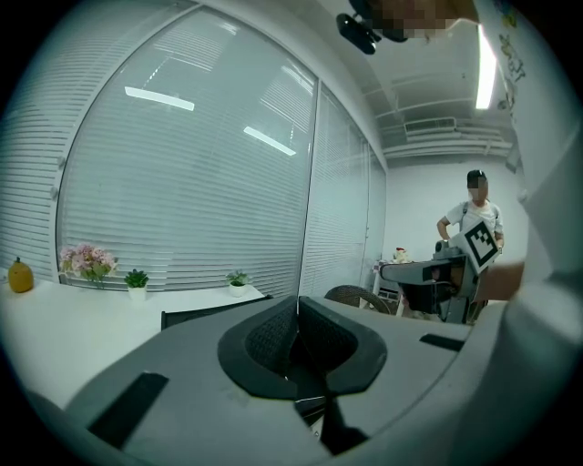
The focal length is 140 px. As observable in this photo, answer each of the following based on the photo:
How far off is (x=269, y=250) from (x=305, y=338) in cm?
55.9

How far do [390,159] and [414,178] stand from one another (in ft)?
2.219

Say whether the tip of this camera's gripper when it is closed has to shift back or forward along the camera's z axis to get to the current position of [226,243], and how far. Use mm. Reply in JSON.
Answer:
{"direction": "forward", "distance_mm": 388}

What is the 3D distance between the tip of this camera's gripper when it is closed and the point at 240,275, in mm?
416

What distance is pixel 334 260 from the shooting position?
1.051 meters

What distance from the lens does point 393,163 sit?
7.730 feet

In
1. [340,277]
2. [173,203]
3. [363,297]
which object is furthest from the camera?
[340,277]

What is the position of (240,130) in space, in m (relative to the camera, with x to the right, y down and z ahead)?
(-0.222, -0.429, 0.488)

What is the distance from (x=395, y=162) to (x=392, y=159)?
4.25 inches

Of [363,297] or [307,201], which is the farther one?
[363,297]

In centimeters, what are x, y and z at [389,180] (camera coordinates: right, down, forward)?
(197.6, -103.5, 238.9)

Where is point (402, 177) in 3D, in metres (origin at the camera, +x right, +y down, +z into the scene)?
(2.185, -1.066, 2.226)

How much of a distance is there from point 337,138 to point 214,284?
4.335 ft

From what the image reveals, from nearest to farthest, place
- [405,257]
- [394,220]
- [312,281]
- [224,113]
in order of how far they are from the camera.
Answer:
[224,113]
[312,281]
[405,257]
[394,220]

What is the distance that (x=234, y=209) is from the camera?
51.2 centimetres

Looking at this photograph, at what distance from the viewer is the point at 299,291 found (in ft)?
2.581

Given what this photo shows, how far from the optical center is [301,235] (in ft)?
2.555

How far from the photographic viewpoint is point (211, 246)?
0.461 m

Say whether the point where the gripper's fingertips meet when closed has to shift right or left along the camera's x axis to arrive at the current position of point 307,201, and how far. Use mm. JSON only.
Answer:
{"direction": "right", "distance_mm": 77}

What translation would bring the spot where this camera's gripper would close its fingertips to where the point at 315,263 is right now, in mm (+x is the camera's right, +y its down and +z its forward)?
(140, 160, 766)

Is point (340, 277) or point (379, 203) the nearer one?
point (340, 277)

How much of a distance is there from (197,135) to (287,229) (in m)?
0.570

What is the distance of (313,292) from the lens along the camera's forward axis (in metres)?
0.893

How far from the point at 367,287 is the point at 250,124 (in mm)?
2260

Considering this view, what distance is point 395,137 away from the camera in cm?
215.6

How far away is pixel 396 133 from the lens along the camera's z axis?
2.118m

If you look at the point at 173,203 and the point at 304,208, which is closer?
the point at 173,203
